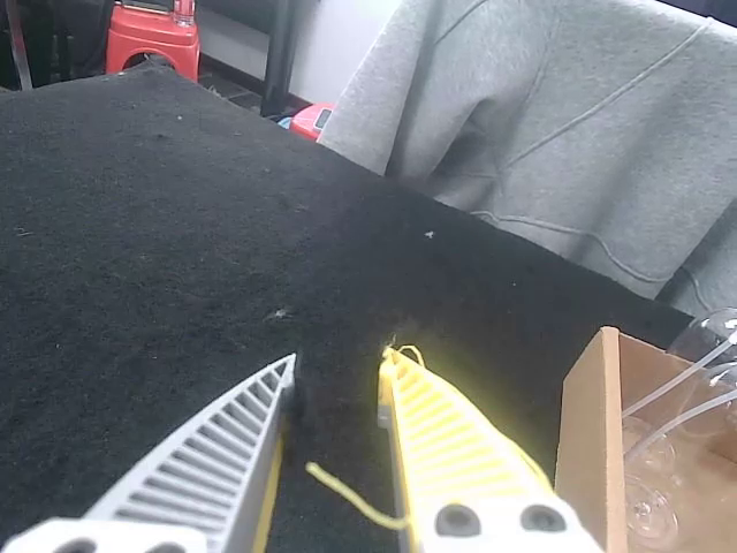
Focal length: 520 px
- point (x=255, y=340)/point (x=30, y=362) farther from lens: point (x=255, y=340)
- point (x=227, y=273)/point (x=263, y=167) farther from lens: point (x=263, y=167)
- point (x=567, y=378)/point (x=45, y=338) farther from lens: point (x=567, y=378)
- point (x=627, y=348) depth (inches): 11.7
